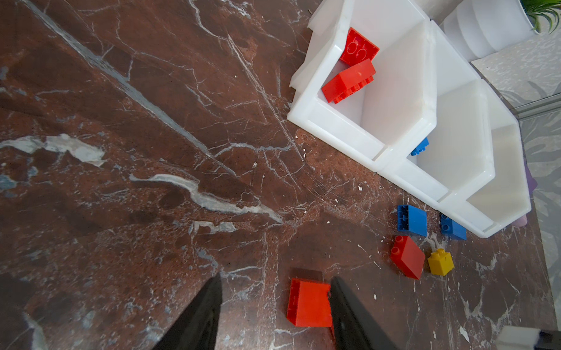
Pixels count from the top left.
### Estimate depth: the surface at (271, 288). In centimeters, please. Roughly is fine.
18

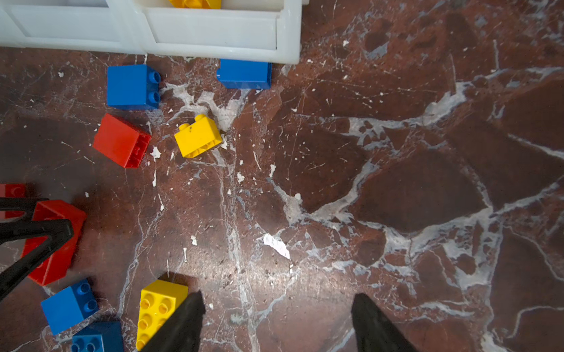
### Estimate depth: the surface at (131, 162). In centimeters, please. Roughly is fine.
20

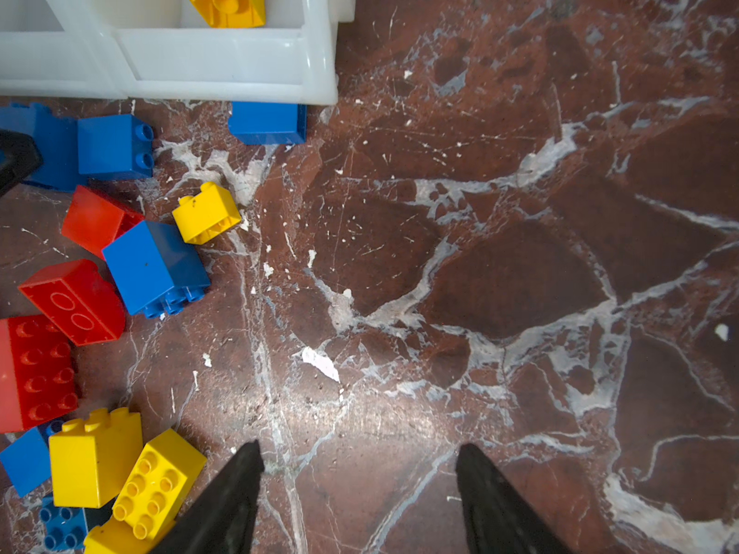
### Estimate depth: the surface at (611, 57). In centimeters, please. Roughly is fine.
16

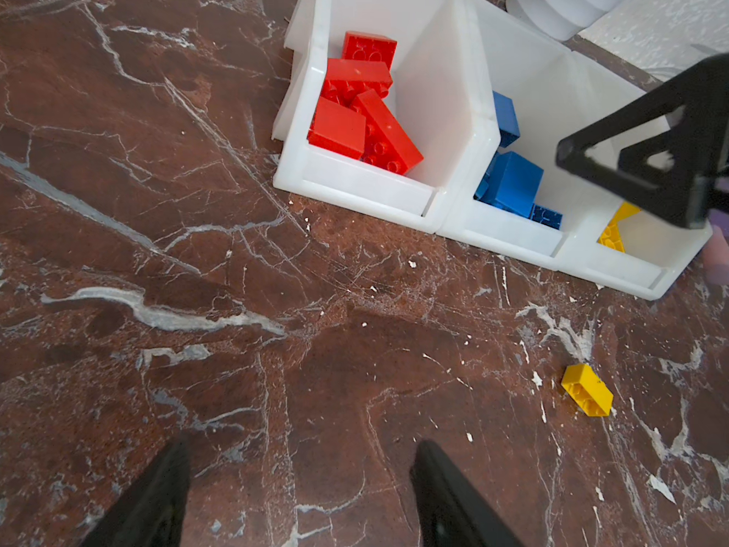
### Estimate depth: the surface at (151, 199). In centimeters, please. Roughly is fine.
20

